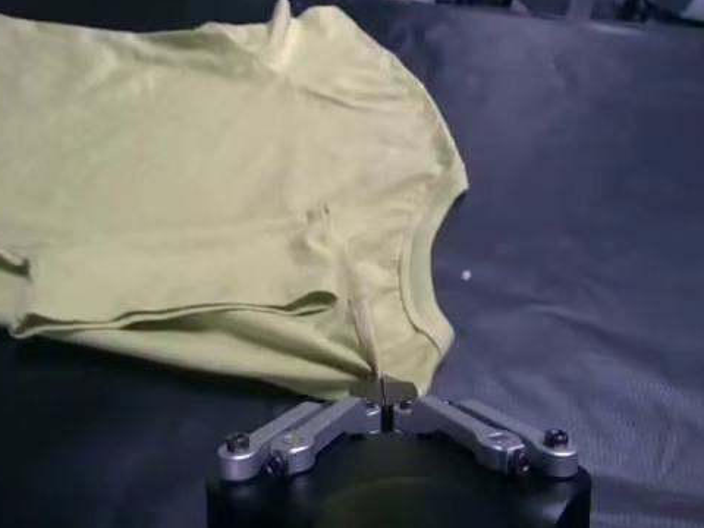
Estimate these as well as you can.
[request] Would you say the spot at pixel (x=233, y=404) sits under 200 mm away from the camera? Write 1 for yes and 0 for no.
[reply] 0
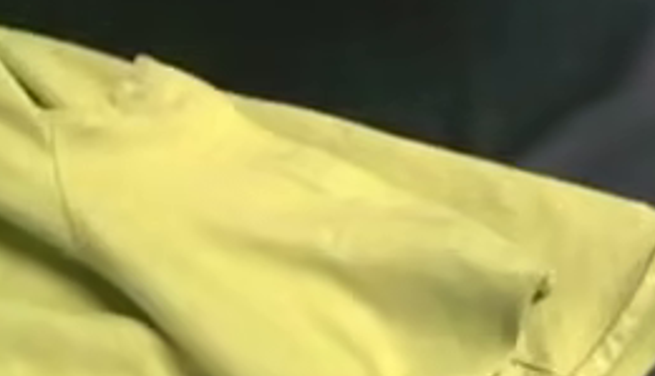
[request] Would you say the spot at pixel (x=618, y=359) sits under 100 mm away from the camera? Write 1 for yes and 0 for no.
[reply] 0
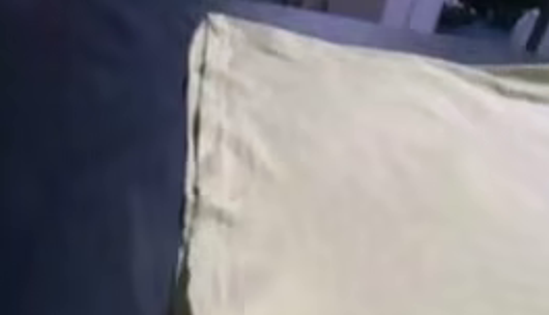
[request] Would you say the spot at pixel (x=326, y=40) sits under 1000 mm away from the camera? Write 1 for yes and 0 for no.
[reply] 1
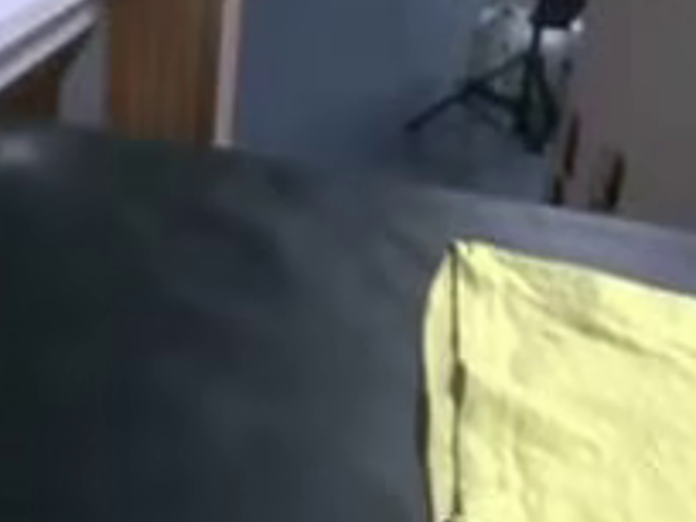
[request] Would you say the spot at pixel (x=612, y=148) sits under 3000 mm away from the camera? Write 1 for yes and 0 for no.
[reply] 1
